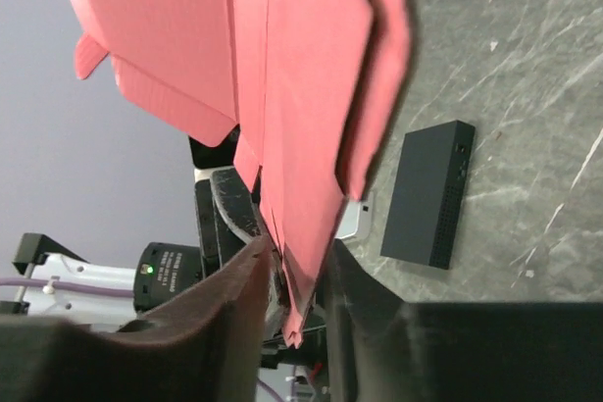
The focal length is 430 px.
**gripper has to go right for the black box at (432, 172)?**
yes

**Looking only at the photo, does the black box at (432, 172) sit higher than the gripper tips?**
yes

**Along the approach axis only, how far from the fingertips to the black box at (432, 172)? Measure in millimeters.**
around 239 millimeters

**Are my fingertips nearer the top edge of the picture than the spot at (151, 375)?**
yes

